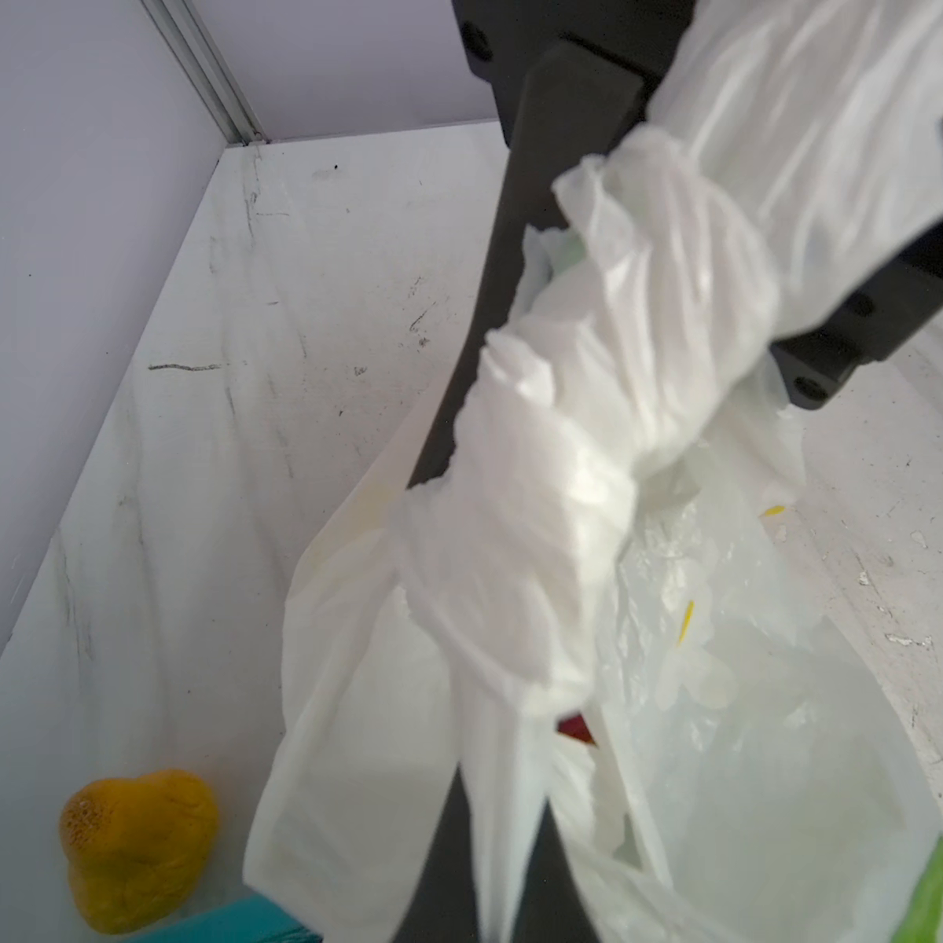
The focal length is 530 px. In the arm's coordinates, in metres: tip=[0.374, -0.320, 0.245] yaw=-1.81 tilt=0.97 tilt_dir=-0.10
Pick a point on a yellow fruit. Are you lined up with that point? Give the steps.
Yellow fruit: pixel (139, 827)
Going straight down, the gripper lands at: (578, 769)
Gap right in the picture ≈ -0.206 m
Gap up in the picture ≈ -0.020 m
Picture right, in the arm's axes = (cos(yaw), sin(yaw)) = (cos(-1.81), sin(-1.81)) = (-0.237, -0.972)
Picture up, in the arm's axes = (-sin(yaw), cos(yaw)) = (0.972, -0.237)
Move = gap right × picture right + gap up × picture up = -0.206 × (-0.237, -0.972) + (-0.020) × (0.972, -0.237) = (0.029, 0.205) m
Target = tip + move = (0.374, -0.320) + (0.029, 0.205) = (0.403, -0.115) m
Distance to move = √(0.029² + 0.205²) = 0.207 m
Lined up (within 0.02 m)? 0.207 ≥ 0.02, so no
